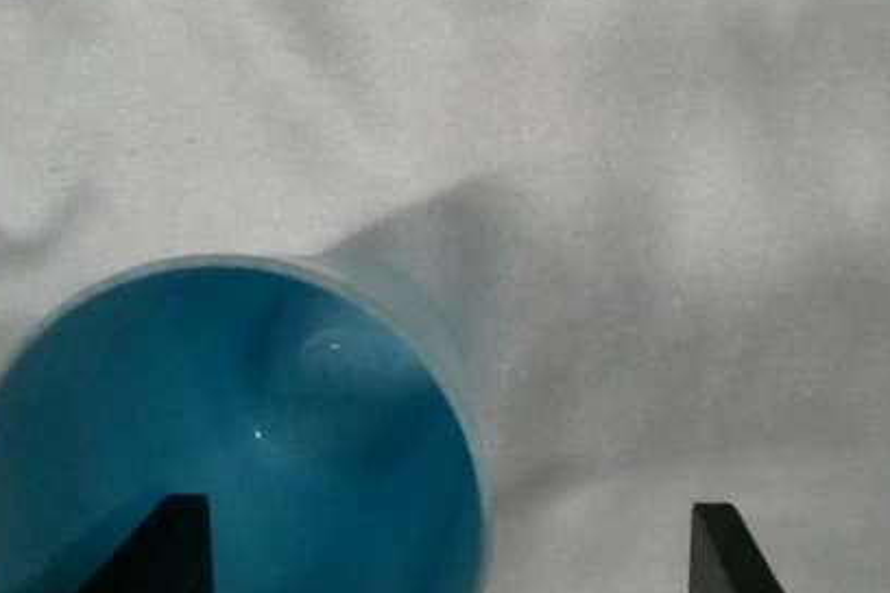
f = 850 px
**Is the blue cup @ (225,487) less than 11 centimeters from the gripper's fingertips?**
Yep

